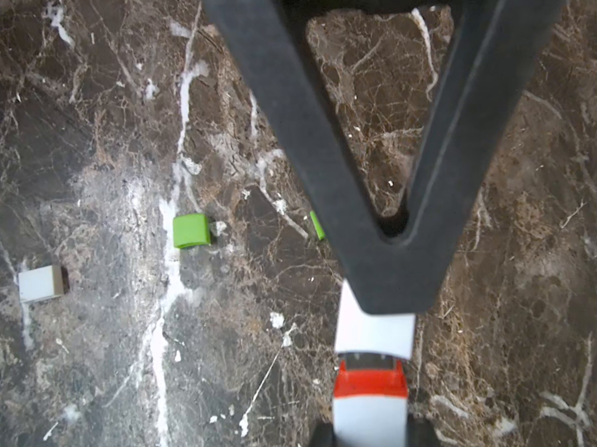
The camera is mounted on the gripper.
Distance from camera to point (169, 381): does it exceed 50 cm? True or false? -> False
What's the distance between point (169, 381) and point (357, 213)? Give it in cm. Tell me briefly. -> The distance is about 19.9 cm.
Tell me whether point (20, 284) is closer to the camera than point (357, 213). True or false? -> False
